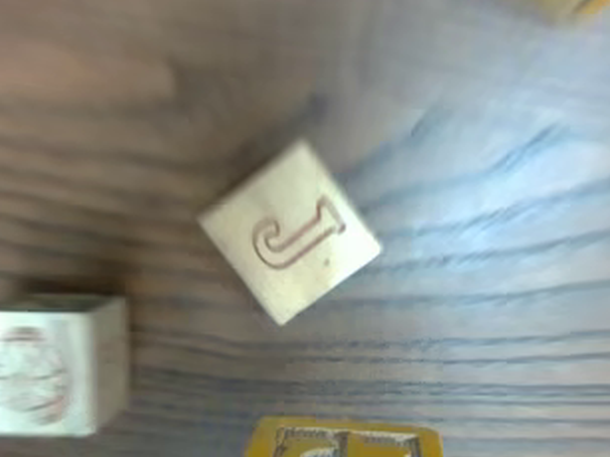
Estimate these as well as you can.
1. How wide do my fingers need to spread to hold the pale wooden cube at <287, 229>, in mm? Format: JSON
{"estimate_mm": 29}
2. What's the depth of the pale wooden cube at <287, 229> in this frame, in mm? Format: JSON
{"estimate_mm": 143}
